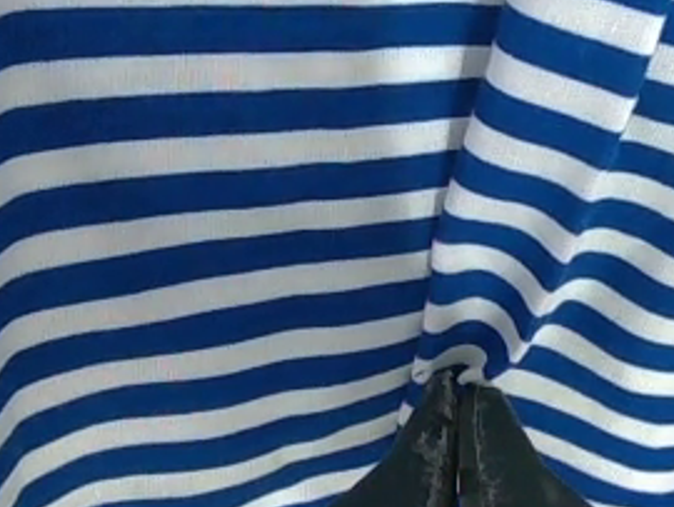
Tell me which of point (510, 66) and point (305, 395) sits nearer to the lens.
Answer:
Point (510, 66)
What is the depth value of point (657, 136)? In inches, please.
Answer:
Approximately 5.1 inches
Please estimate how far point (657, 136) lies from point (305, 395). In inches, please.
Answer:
Approximately 2.4 inches
